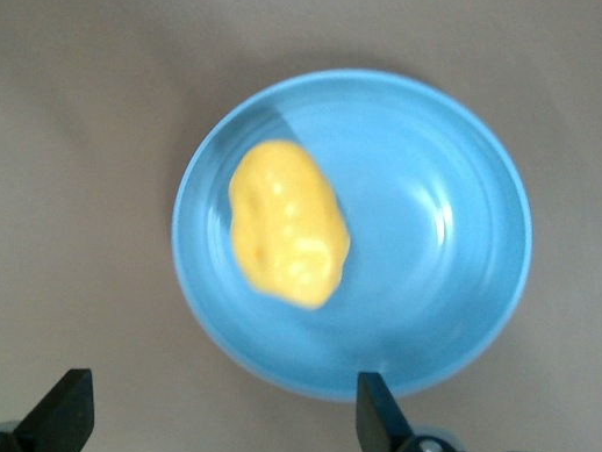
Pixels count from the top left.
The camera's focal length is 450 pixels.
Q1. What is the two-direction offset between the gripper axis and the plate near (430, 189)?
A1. Move the gripper 10.7 centimeters right and 6.5 centimeters up.

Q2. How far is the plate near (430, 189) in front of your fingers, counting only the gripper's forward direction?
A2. 9.2 centimeters along the approach axis.

